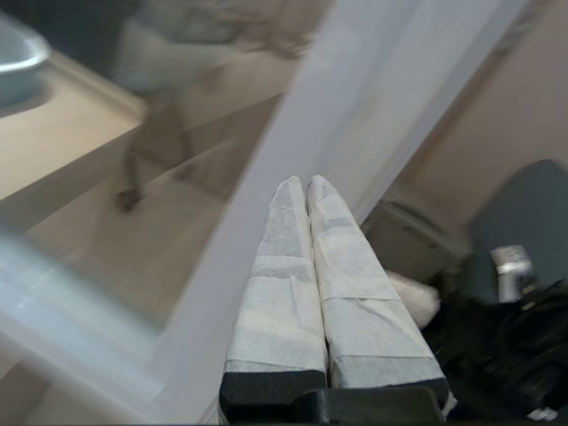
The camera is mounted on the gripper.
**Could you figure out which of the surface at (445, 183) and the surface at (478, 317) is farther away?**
surface at (445, 183)

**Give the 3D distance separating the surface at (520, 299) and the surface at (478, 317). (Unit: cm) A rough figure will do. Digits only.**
5

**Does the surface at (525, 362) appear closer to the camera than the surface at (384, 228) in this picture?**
yes

